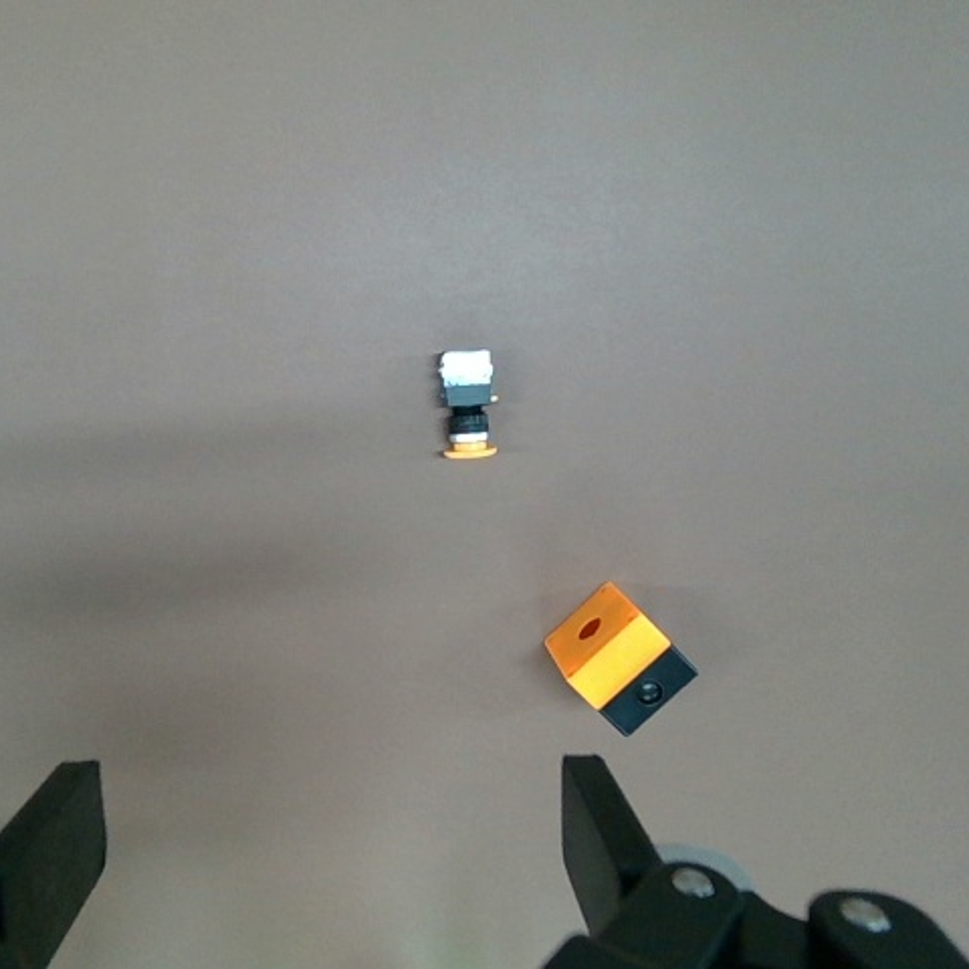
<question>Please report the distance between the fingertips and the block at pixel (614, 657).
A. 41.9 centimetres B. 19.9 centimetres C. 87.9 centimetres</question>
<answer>A</answer>
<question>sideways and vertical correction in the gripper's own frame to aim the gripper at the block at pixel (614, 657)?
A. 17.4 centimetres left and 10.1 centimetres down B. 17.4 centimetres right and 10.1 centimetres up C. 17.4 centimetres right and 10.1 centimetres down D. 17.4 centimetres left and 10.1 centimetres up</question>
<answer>C</answer>
